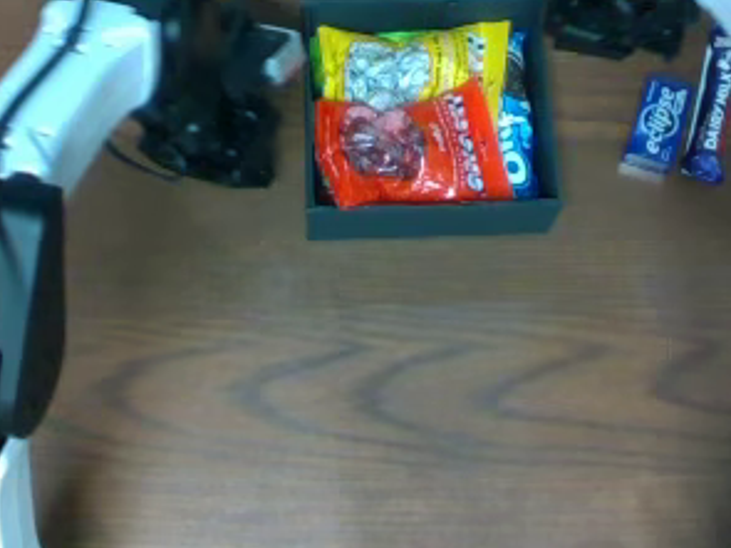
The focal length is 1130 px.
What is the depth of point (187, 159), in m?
0.829
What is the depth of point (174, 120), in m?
0.776
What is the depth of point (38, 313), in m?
0.517
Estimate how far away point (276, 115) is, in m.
0.819
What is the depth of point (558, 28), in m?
0.814
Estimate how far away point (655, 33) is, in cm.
82.4
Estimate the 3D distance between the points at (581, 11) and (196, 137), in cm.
28.8
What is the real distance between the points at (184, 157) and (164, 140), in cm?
3.0
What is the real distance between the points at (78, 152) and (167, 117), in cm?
18.3
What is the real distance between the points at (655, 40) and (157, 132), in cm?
36.5
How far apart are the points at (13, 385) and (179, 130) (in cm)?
31.2
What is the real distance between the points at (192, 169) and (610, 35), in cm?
31.9
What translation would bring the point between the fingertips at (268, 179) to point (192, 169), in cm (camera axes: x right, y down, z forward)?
-5.2, -0.5, -8.1
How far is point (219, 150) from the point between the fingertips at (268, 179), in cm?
10.3
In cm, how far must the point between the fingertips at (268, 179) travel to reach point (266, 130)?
10.7
